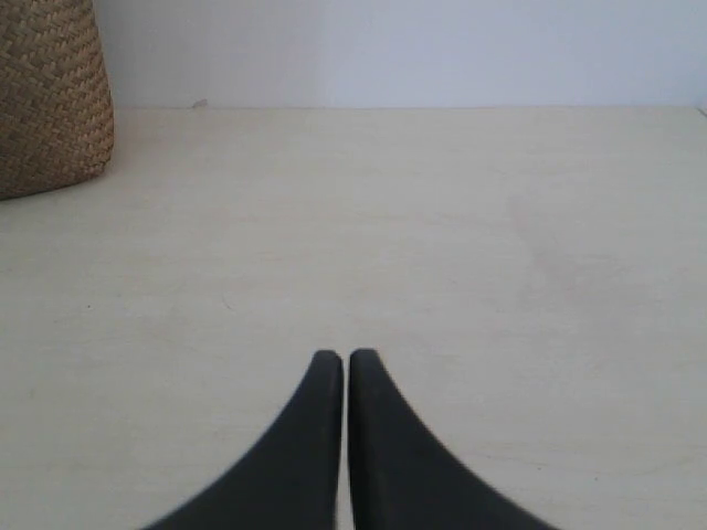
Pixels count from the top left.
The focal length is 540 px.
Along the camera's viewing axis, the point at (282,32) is 61.1 centimetres out.
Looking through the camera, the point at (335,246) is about 44.4 centimetres away.
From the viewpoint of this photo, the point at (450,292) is 39.6 centimetres away.
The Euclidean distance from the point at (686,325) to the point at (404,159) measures 29.6 centimetres.
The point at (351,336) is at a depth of 36.2 centimetres.
